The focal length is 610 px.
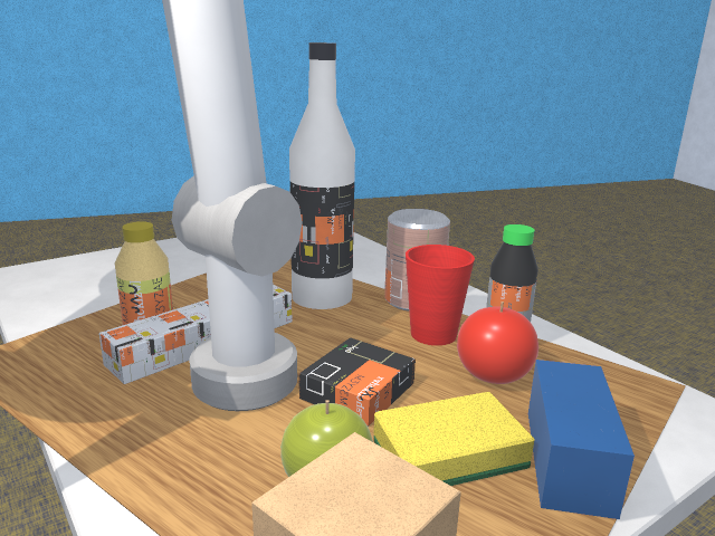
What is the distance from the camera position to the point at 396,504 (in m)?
0.322

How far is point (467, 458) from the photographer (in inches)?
17.64

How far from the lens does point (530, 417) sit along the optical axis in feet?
1.727

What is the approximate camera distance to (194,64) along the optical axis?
43.5 cm

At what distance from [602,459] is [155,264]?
0.446 meters

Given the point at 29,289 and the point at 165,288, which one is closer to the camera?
the point at 165,288

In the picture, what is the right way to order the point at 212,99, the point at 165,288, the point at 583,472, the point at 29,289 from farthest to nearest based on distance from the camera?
the point at 29,289
the point at 165,288
the point at 212,99
the point at 583,472

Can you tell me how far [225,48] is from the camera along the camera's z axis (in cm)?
43.5

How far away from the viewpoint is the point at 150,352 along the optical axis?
58.0 centimetres

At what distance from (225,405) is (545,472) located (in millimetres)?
269

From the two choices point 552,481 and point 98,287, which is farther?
point 98,287

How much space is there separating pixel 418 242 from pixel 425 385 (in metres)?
0.183

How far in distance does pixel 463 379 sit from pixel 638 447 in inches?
6.42

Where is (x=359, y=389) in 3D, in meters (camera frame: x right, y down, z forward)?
(0.001, 0.104, 0.523)

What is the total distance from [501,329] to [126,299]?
1.230 feet

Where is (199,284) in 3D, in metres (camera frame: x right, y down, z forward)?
(-0.207, 0.021, 0.797)

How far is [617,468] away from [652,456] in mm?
106

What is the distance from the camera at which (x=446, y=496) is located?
12.92 inches

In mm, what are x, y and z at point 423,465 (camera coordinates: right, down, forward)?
(48, 141, 437)

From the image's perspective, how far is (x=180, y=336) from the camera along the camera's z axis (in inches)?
23.59

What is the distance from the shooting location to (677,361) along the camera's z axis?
6.526ft

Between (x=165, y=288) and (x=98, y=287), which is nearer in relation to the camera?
(x=165, y=288)

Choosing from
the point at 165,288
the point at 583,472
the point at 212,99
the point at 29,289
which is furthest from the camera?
the point at 29,289
